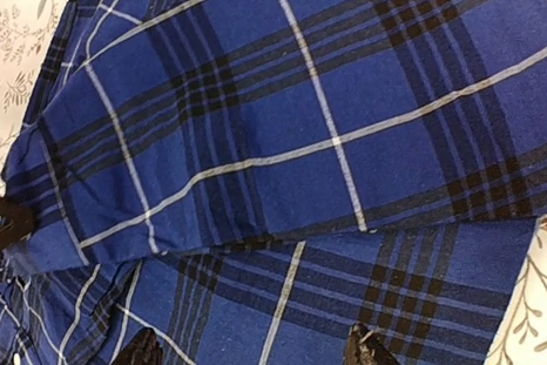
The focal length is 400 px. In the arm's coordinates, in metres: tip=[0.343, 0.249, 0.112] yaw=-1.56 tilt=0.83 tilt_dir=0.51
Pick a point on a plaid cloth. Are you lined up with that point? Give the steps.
Plaid cloth: at (323, 66)
Going straight down, the gripper lands at: (344, 297)
Gap right in the image ~ -0.002 m
Gap up in the image ~ 0.114 m
Image right, in the arm's axes = (cos(yaw), sin(yaw)) = (cos(-1.56), sin(-1.56)) = (0.011, -1.000)
Image up, in the arm's axes = (-sin(yaw), cos(yaw)) = (1.000, 0.011)
Move = gap right * image right + gap up * image up = -0.002 * (0.011, -1.000) + 0.114 * (1.000, 0.011) = (0.114, 0.003) m
New position = tip + move = (0.343, 0.249) + (0.114, 0.003) = (0.457, 0.252) m
Length of the move = sqrt(0.114**2 + 0.003**2) = 0.114 m
Lined up (within 0.02 m)? 0.114 >= 0.02, so no
